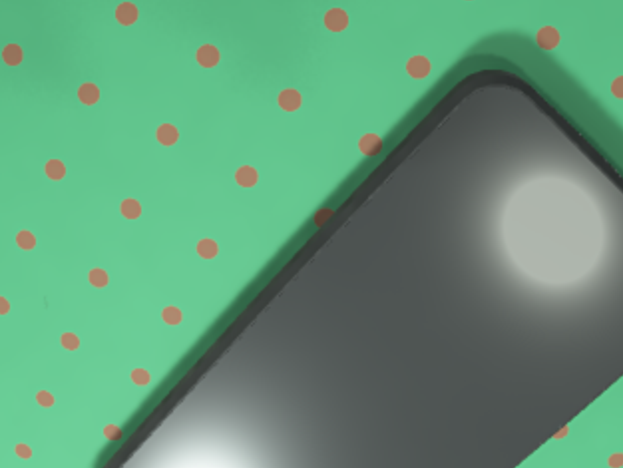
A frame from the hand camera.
The 3D distance between the spot at pixel (289,387) and the phone at (401,361) comes to 0.024 m.
The 3D distance between the spot at pixel (500,285) and the spot at pixel (375,164) comes to 0.034 m.
From where the picture was taken, the phone at (401,361) is about 0.177 m away.
